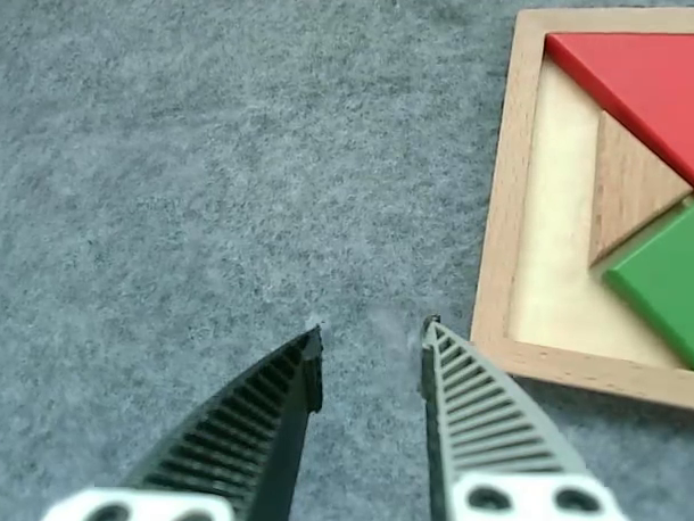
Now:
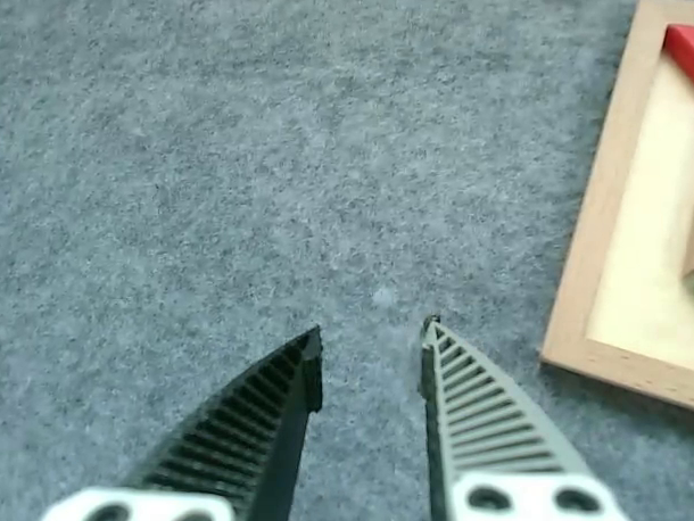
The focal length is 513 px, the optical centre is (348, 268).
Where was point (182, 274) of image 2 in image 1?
[123, 326]
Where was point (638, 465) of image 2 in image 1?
hidden
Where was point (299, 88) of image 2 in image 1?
[218, 130]
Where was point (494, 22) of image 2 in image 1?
[392, 47]
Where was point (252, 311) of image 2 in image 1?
[193, 353]
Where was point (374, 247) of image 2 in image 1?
[304, 276]
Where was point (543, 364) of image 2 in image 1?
hidden
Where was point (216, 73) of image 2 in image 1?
[137, 125]
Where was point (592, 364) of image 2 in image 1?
[513, 363]
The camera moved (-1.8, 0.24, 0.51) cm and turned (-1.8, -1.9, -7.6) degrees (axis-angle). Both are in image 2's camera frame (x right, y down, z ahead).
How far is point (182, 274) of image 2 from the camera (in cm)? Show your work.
Same point in image 1: (123, 326)
Lens distortion: small
Corrected for the turn = (123, 326) rotated by (1.8, 1.9, 7.6) degrees = (139, 280)
Shift in x = 139 - 182 = -43 px
Pixels from centre = 139 - 348 = -209 px
Depth = (focal length · move right - pixels from centre · move ahead) / shift = (513 · (-1.8) - (-209) · 0.51) / (-43) = (-923.4 - (-106.59)) / (-43) = -816.81 / (-43) = 19.0 cm
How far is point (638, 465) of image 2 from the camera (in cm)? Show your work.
Same point in image 1: hidden, so can't triangulate
Depth ≈ 13.7 cm
